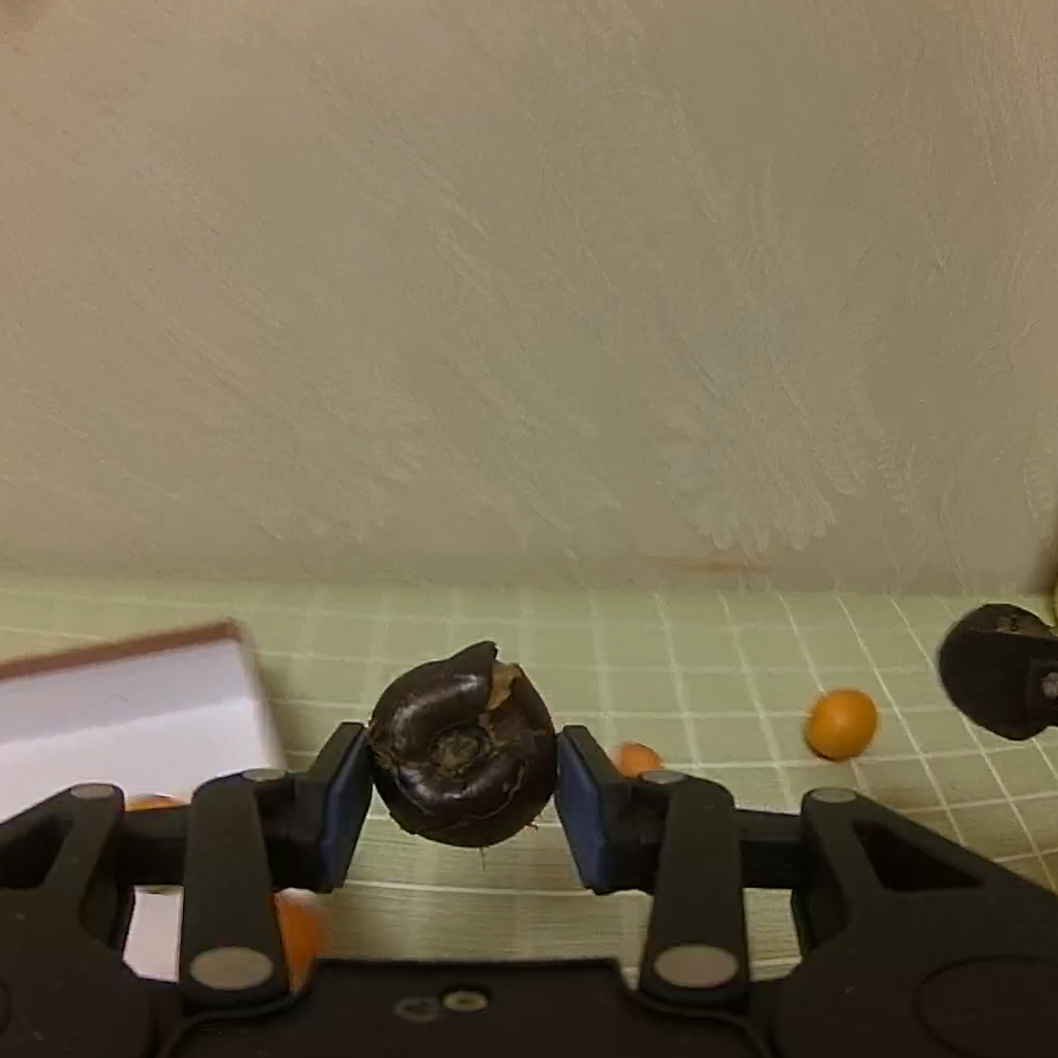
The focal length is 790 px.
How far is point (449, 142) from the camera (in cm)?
35.3
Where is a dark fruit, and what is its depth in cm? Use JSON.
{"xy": [459, 733], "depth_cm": 14.3}
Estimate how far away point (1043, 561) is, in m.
0.442
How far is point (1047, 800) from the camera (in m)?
0.280
